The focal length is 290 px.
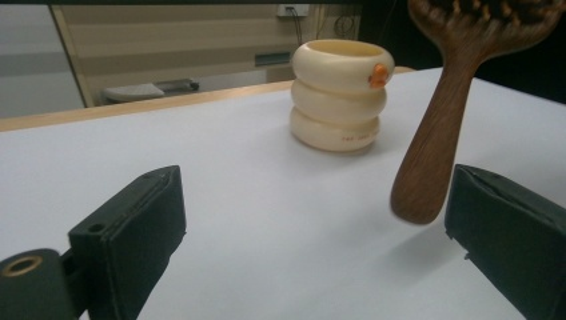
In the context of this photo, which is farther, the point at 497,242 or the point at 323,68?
the point at 323,68

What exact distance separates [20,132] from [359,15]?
161.1 centimetres

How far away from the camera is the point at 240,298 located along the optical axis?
16.8 cm

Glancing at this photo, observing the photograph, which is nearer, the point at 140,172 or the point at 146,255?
the point at 146,255

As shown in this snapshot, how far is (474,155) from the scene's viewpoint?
319 millimetres

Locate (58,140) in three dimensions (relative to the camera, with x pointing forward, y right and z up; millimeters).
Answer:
(307, -241, 21)

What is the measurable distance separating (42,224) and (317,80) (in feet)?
0.816

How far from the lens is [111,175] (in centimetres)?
26.1

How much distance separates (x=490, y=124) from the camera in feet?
1.284

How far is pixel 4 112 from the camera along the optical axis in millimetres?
1082

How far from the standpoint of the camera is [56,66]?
3.603ft

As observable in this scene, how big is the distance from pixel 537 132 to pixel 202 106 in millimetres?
447

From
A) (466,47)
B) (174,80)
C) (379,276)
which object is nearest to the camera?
(466,47)

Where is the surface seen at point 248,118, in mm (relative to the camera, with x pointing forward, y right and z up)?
(375, -45, 55)

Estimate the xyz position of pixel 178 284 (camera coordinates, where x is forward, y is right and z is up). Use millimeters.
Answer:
(173, -63, -75)

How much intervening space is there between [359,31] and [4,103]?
5.044 feet

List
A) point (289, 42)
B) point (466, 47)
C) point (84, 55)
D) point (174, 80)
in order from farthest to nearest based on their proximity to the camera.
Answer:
1. point (289, 42)
2. point (174, 80)
3. point (84, 55)
4. point (466, 47)

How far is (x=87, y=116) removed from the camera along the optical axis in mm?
413

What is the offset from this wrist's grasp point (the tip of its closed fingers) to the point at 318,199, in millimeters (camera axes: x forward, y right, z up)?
(132, 20, -26)

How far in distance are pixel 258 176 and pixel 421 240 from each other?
5.65 inches

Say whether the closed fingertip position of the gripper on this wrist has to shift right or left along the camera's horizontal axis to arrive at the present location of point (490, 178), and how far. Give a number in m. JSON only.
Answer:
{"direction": "right", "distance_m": 0.048}

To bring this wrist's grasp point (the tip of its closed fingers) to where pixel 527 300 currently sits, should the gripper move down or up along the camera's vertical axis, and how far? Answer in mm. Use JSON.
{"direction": "down", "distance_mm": 25}

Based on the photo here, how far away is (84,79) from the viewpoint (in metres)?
1.188

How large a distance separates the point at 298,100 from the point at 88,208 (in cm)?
20.8

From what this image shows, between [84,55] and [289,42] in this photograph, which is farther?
[289,42]

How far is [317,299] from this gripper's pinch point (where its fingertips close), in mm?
94

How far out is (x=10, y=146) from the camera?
0.965 feet
